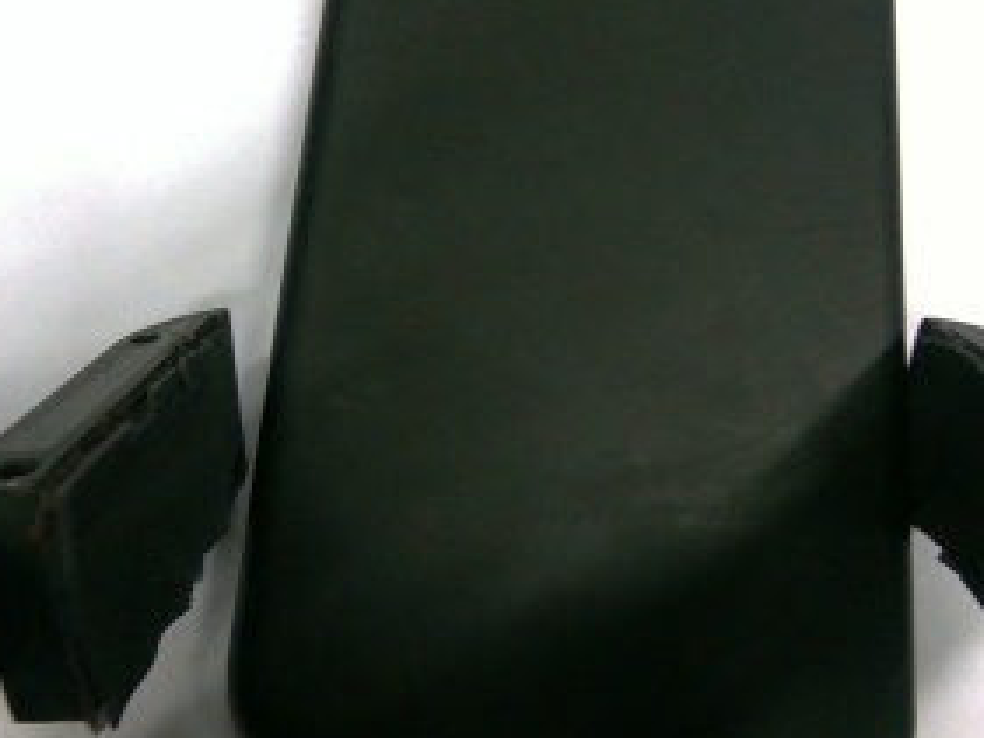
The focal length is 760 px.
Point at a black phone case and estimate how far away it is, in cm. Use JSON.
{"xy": [576, 557], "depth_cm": 8.0}
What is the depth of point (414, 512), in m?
0.080
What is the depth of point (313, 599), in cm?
7.8
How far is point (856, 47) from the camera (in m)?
0.097
